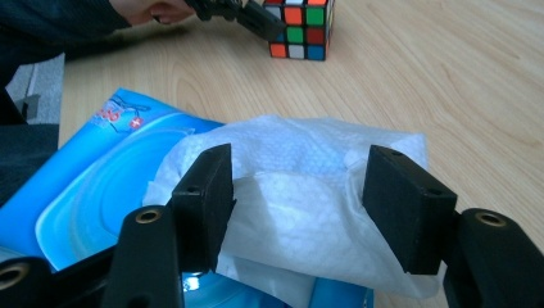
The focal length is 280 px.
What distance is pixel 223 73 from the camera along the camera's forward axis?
280 mm

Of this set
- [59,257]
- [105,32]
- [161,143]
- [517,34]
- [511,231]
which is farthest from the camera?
[105,32]

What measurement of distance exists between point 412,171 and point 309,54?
0.21 metres

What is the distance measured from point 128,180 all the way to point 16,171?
7.45 inches

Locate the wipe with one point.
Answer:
(302, 193)

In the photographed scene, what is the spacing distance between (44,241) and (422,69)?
0.970 ft

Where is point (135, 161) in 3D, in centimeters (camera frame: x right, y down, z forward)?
(-7.7, 0.4, 15.6)

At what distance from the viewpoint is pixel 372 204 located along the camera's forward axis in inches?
3.77

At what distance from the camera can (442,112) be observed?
222mm

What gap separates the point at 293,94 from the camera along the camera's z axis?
0.25 metres

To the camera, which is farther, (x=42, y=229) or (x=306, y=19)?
(x=306, y=19)

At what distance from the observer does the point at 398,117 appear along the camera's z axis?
225mm

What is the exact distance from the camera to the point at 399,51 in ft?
0.87

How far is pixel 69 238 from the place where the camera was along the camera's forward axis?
0.441 feet

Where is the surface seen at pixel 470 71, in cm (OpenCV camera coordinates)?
(17.3, -7.2, 24.1)

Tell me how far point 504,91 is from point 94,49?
426mm

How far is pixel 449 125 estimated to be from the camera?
215 mm

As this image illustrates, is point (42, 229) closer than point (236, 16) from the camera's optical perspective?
Yes
